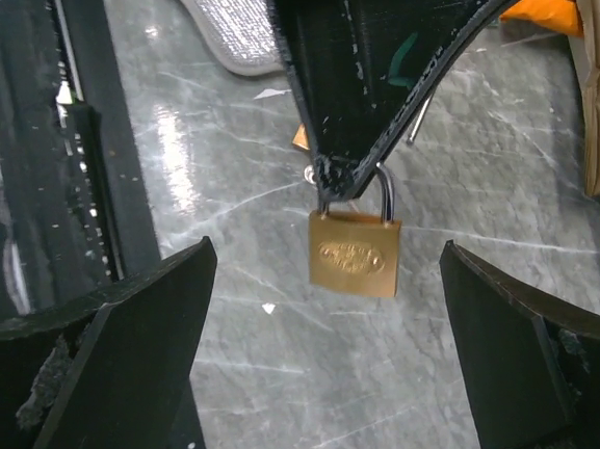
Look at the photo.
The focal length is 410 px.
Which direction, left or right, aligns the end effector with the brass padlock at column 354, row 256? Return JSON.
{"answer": "right"}
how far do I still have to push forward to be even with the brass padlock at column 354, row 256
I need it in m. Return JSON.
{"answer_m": 0.005}
